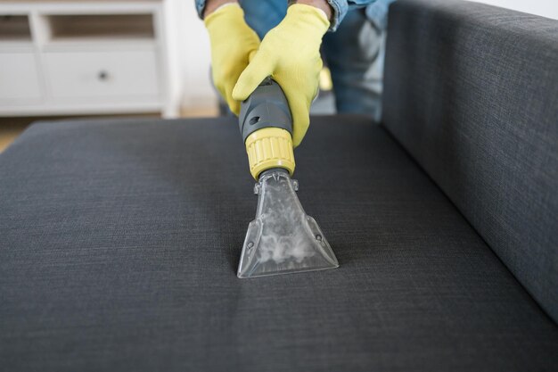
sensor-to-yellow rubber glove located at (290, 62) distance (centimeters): 100.4
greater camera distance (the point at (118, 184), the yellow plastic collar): point at (118, 184)
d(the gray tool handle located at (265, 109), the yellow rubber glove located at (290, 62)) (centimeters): 9.2
